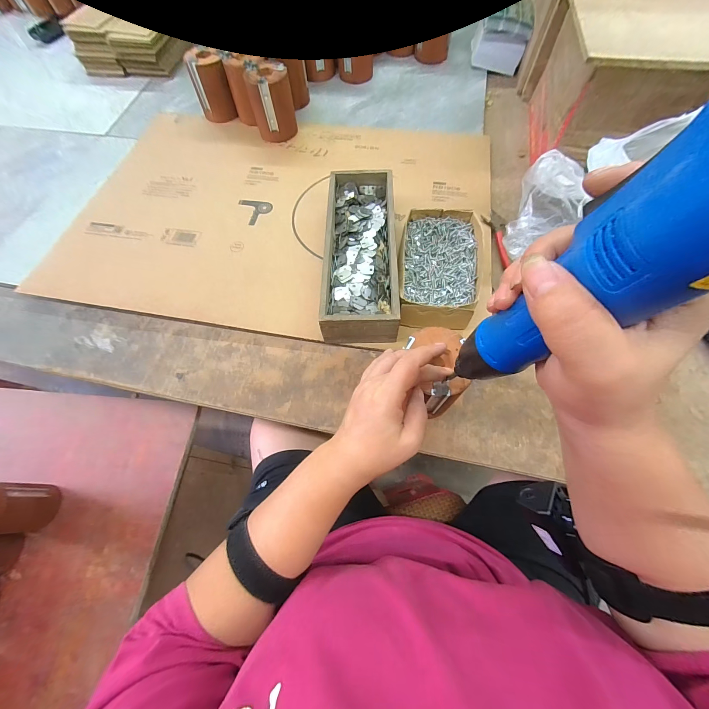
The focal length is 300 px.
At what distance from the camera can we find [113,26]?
0.66 meters

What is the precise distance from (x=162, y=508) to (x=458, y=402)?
565 mm

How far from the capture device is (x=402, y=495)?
744 millimetres

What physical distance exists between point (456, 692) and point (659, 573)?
0.409ft

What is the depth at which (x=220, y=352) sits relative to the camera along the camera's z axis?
1.441 feet

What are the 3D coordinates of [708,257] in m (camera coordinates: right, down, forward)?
(0.099, -0.027, 0.085)

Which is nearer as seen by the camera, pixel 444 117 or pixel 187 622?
pixel 187 622

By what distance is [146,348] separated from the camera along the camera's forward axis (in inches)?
17.49

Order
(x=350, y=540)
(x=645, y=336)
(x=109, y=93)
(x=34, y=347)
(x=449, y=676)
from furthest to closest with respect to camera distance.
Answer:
1. (x=109, y=93)
2. (x=34, y=347)
3. (x=350, y=540)
4. (x=449, y=676)
5. (x=645, y=336)

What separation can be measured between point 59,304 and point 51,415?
1.044 ft

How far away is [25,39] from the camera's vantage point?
33.64 inches

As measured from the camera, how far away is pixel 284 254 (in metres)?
0.50

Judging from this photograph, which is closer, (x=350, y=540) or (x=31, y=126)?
(x=350, y=540)

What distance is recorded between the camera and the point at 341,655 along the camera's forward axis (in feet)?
0.54

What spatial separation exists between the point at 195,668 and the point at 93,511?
543mm

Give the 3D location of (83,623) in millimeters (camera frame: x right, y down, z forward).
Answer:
(-447, 444, 499)

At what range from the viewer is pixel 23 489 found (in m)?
0.52

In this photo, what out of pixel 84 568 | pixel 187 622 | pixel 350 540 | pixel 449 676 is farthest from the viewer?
pixel 84 568

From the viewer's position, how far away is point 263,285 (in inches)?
18.76

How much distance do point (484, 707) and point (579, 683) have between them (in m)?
0.05

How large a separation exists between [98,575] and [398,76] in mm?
1173

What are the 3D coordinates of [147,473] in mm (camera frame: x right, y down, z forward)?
(-404, 232, 590)
